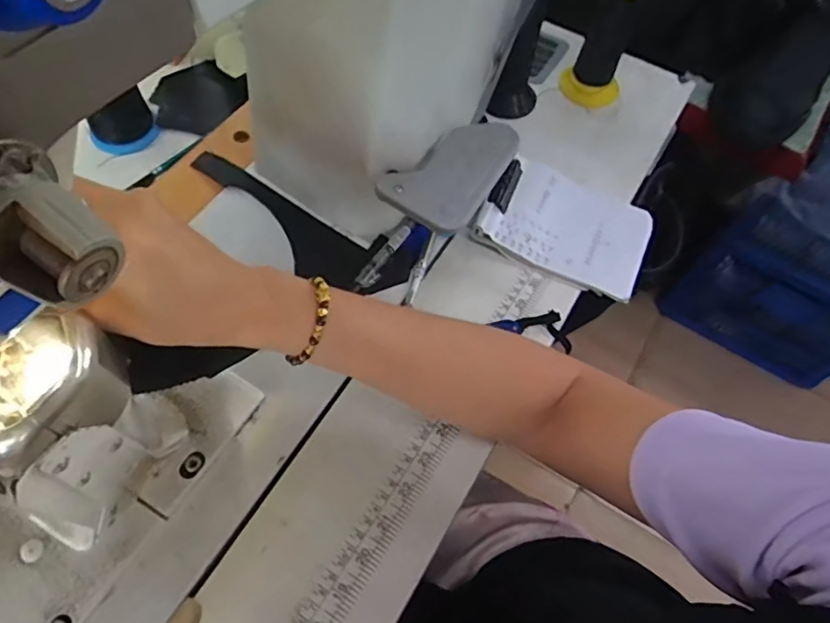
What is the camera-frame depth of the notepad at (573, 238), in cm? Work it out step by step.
Opposite edges: (490, 194), (641, 262)
True size parallel to the image plane ≈ 14.8 cm
Apparent size = sqrt((641 - 490)^2 + (262 - 194)^2) = 166 px
Focal length ≈ 570 px
Distance = focal length * true size / apparent size = 570 * 14.8 / 166 = 50.8 cm
